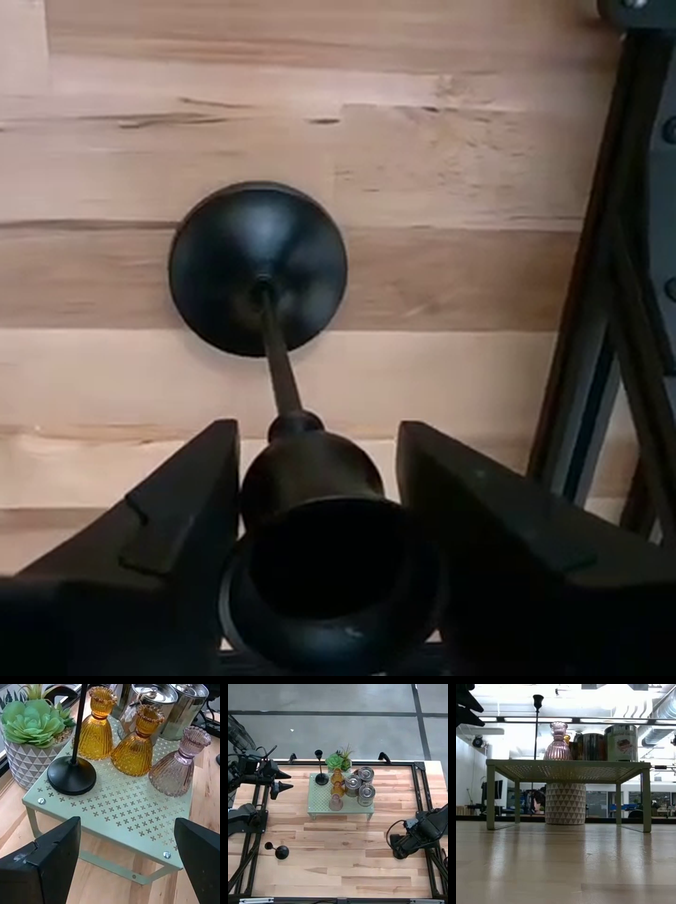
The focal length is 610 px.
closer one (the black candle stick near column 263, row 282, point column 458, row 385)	the black candle stick near column 263, row 282
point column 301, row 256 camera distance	0.23 m
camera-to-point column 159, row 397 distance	0.25 m
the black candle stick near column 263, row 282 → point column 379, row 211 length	0.05 m
